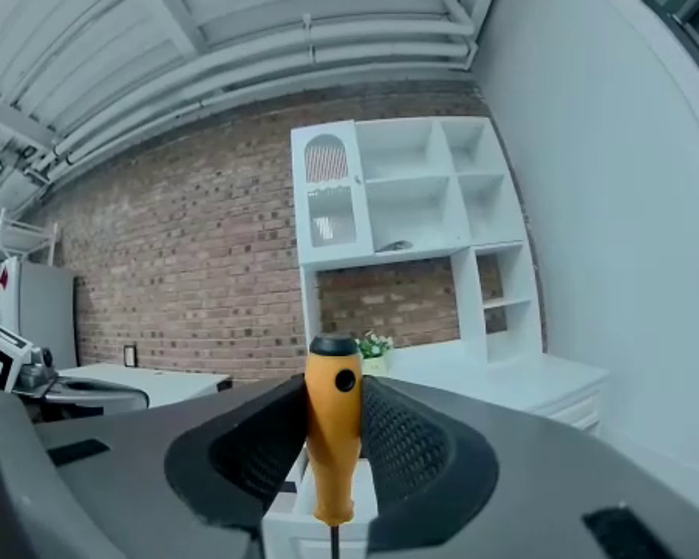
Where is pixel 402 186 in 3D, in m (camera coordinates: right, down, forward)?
(0.247, -0.422, 1.012)

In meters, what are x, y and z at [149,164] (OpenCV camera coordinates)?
(-1.539, -0.871, 1.325)

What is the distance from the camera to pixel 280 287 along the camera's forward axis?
1.231 m

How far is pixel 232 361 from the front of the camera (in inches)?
47.25

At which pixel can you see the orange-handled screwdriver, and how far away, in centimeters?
(333,415), 10.2 centimeters

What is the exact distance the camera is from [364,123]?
0.965 m

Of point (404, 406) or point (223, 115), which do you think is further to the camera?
point (223, 115)

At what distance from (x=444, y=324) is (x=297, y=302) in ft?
2.583

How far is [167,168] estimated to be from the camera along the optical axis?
1316 millimetres

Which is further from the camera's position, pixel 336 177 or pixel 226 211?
pixel 226 211

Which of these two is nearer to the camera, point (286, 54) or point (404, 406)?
point (404, 406)

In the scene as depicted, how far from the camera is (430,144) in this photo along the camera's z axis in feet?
3.533

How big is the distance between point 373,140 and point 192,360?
161.0 centimetres

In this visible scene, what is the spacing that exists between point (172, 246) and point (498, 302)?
1.821 m

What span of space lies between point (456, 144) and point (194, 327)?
1.856 m

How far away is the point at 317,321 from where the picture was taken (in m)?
1.124

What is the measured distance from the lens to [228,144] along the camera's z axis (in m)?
1.316

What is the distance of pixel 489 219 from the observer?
109.9cm
